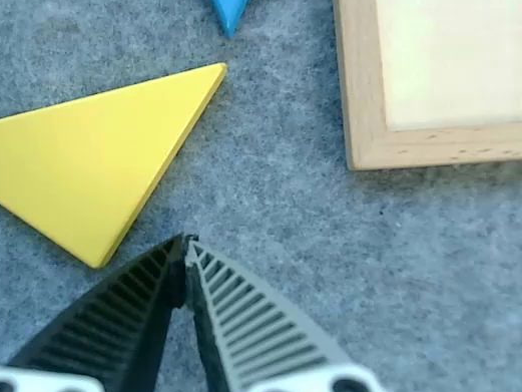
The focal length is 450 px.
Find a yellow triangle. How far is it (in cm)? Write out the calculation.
Position in the image: (79, 158)
Edges: (70, 101), (110, 257)
Size in pixels = √((110 − 70)² + (257 − 101)²) = 161 px
Real size ≈ 4.4 cm
Distance = focal length × real size ÷ size in pixels = 450 × 4.4 ÷ 161 = 12.3 cm
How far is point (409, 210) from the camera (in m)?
0.123
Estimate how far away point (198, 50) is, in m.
0.132
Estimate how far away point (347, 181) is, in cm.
12.5
